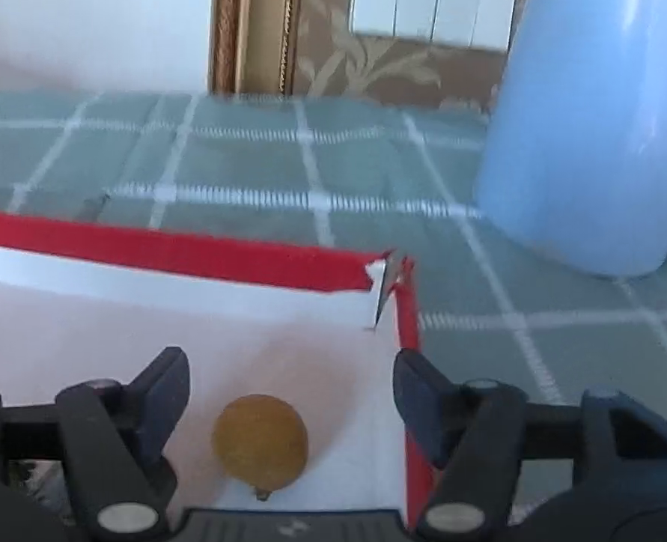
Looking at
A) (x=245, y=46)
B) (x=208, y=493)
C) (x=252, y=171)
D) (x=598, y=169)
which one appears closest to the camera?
(x=208, y=493)

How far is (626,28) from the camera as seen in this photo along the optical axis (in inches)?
9.94

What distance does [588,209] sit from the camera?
29.7 centimetres

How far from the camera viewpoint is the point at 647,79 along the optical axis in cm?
26.0

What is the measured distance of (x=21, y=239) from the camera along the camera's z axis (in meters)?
0.220

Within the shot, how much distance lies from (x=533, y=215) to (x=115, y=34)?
491 millimetres

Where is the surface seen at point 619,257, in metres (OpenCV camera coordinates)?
(0.171, -0.005, 0.304)

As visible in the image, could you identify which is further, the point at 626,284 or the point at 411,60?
the point at 411,60

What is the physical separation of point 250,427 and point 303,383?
51mm

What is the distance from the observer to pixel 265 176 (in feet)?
1.156

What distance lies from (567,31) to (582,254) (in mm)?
128

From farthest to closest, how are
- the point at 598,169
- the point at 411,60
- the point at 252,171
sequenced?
the point at 411,60 → the point at 252,171 → the point at 598,169

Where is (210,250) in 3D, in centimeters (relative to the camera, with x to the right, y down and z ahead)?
(-5.0, -0.8, 22.4)

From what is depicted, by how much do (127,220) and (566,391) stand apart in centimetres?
23.7

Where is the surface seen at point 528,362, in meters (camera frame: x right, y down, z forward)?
(0.088, 0.042, 0.241)

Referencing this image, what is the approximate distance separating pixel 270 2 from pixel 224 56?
6.8 centimetres

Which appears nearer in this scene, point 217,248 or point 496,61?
point 217,248

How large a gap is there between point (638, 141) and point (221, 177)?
25.3 centimetres

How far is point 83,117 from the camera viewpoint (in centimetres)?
39.5

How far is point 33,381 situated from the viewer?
186 mm

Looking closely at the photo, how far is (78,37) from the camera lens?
547 mm

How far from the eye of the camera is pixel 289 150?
0.392 metres
